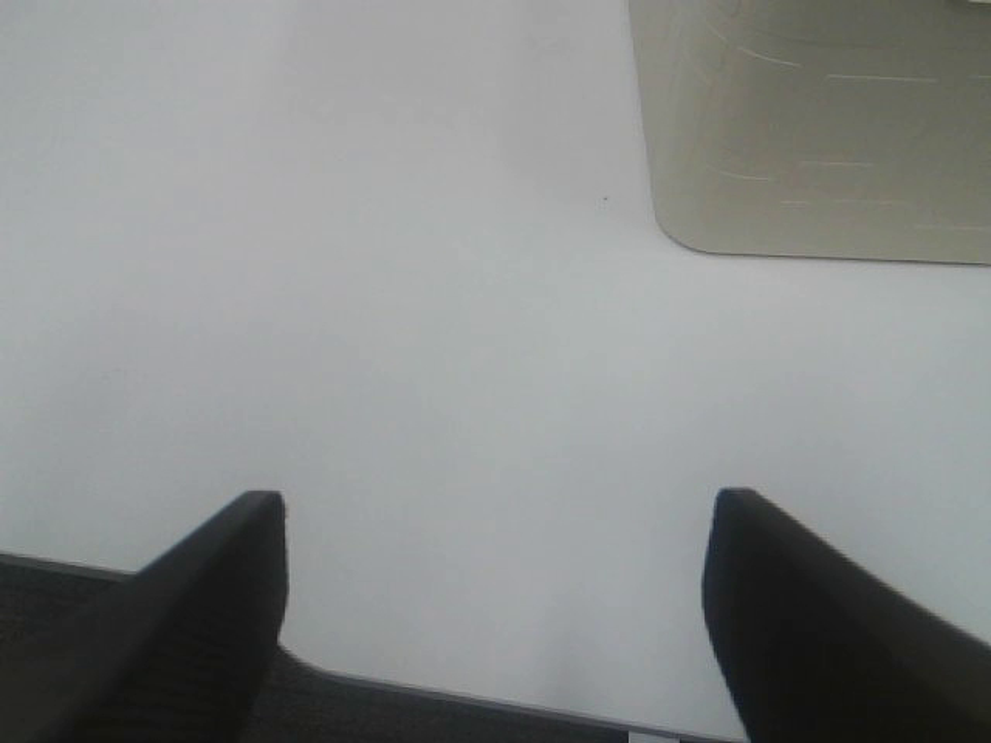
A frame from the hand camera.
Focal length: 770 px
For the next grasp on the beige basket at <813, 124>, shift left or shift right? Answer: right
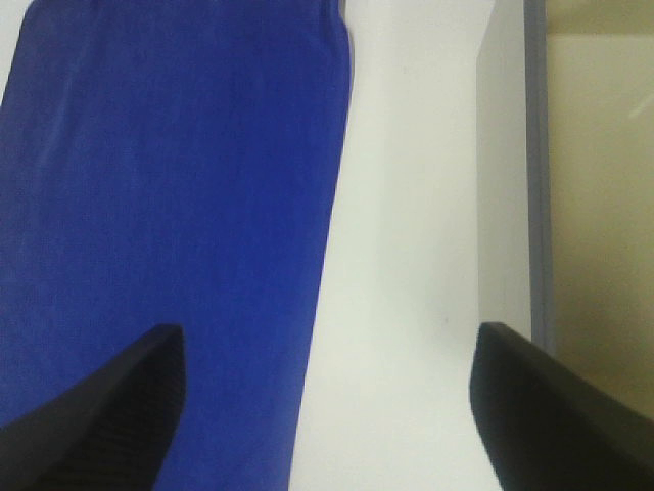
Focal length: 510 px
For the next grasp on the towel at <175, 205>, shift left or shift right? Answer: left
